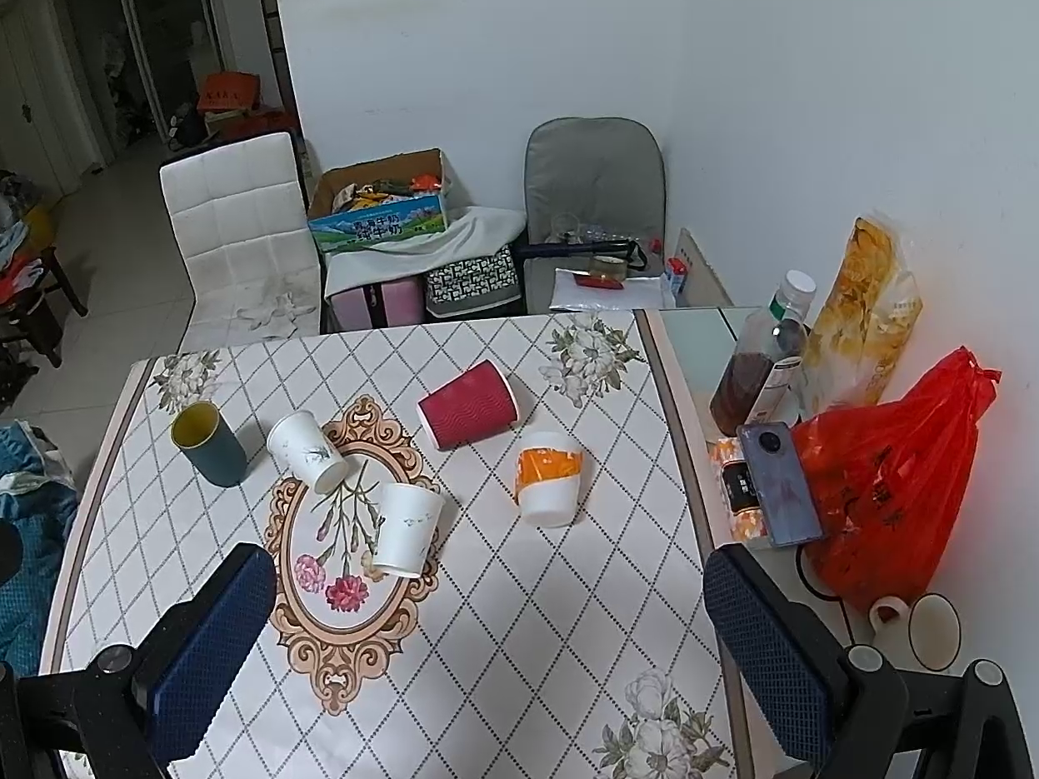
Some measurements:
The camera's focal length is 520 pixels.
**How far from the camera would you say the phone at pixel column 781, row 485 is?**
I'd say 542 mm.

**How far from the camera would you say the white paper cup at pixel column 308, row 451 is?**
I'd say 610 mm.

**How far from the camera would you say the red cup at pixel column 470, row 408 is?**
I'd say 641 mm.

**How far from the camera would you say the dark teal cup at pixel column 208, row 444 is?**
I'd say 566 mm.

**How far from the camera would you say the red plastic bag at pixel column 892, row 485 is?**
I'd say 427 mm.

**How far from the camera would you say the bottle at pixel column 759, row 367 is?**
I'd say 584 mm.

